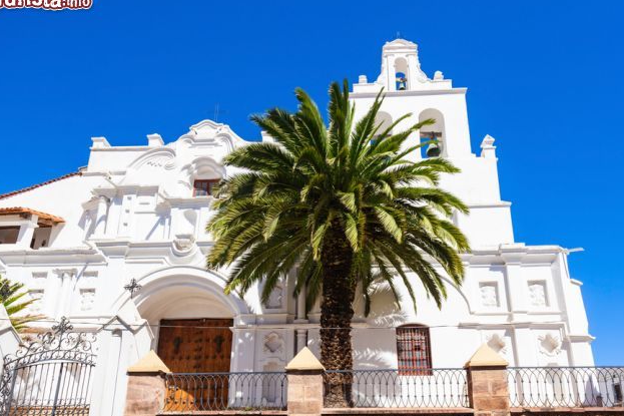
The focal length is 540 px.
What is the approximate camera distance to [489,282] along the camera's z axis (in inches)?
762

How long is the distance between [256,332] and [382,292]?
4.55 meters

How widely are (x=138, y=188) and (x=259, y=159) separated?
8.28 m

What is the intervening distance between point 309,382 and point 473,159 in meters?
13.3

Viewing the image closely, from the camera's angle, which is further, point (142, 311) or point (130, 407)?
point (142, 311)

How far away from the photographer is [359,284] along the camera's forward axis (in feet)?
61.6

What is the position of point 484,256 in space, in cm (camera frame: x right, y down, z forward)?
(621, 173, 1959)

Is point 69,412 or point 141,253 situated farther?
point 141,253

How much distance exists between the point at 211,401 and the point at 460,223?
11410 mm

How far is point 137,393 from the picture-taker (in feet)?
39.1

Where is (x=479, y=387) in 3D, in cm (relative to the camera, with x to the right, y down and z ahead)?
(347, 372, 1125)

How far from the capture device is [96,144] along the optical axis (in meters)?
25.1

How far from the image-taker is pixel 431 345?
18.2 meters

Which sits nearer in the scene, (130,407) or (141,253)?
(130,407)

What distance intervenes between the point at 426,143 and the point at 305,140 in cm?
341

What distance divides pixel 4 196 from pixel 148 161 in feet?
27.4

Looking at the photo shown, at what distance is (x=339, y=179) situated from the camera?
48.6 feet

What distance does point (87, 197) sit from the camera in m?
24.5

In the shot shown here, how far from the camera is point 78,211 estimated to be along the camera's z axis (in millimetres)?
24394

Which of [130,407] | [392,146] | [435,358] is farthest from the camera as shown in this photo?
[435,358]

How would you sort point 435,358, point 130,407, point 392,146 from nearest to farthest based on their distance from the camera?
1. point 130,407
2. point 392,146
3. point 435,358

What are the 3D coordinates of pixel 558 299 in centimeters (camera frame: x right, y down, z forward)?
(858, 318, 1896)

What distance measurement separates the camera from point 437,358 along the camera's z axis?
18002 millimetres
